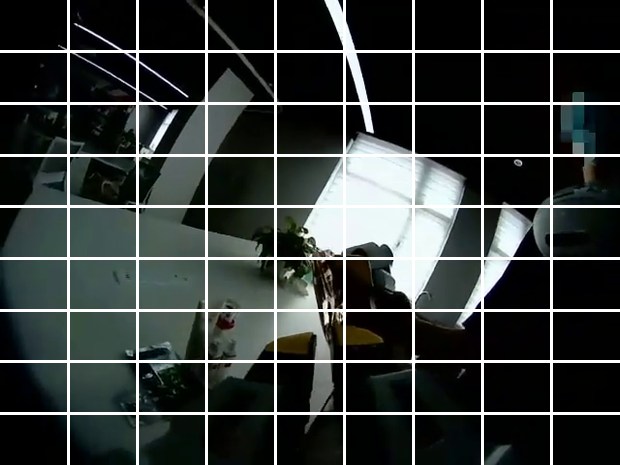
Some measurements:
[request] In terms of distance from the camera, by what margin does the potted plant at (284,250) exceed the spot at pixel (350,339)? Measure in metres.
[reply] 1.03 m.
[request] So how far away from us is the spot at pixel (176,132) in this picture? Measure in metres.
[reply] 2.08 m.
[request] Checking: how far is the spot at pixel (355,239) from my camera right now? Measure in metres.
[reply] 2.57 m.
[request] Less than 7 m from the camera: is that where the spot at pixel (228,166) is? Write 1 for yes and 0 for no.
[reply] 1
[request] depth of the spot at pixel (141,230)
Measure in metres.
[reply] 0.68 m.
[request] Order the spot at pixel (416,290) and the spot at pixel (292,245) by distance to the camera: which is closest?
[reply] The spot at pixel (292,245).
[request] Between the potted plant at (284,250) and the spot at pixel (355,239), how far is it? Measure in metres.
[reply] 1.60 m.
